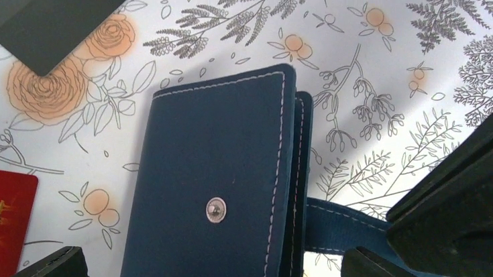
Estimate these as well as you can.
If this photo were rotated 90 degrees clockwise, would the black card located at <39, 26> end up nearer the top or bottom?
A) top
B) bottom
Answer:
A
If the gripper moved sideways into the black card located at <39, 26>, which side of the gripper, right or left, would lead into the contact, as the camera sees it?
A) right
B) left
Answer:
B
